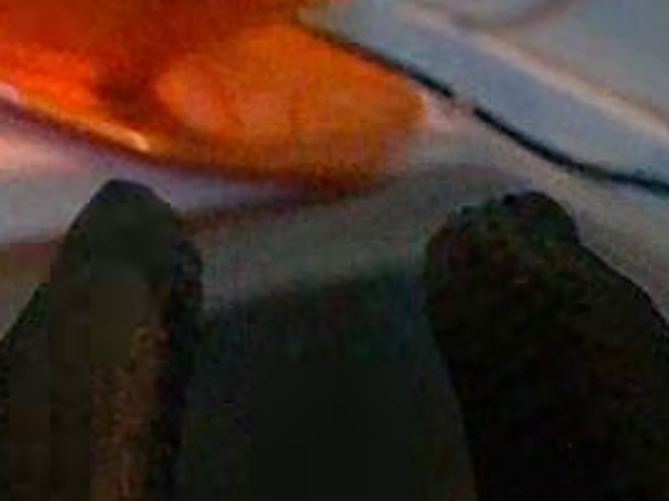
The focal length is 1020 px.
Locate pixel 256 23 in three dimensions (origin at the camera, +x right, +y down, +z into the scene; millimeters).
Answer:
(-25, -72, 314)

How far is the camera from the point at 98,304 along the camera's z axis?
0.07m

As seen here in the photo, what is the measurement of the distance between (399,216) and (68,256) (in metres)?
0.27

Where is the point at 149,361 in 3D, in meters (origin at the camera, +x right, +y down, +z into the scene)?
(-0.013, 0.008, 0.072)

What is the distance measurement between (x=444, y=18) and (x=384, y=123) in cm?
14.7

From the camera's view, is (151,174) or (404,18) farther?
(404,18)

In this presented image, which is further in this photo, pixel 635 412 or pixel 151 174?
pixel 151 174

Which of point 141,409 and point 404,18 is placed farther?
point 404,18

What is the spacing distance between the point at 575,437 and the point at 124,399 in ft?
0.11

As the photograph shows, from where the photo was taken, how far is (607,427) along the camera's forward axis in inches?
2.87

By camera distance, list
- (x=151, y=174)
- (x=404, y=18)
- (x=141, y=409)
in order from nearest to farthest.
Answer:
(x=141, y=409) < (x=151, y=174) < (x=404, y=18)

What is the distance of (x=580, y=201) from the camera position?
1.383 ft

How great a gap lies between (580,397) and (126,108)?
0.27 meters

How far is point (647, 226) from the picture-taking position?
1.386 feet

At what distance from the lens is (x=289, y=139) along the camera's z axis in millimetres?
343

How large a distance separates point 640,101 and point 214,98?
208mm

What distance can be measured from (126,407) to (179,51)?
0.27 meters

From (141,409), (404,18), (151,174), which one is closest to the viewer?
(141,409)

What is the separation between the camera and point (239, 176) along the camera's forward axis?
0.31 m

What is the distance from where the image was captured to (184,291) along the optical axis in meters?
0.09

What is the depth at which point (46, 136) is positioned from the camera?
0.959 feet

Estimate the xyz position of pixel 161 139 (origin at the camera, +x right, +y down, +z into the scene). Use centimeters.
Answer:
(-5.2, -3.3, 29.8)

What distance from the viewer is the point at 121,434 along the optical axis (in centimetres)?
6.6
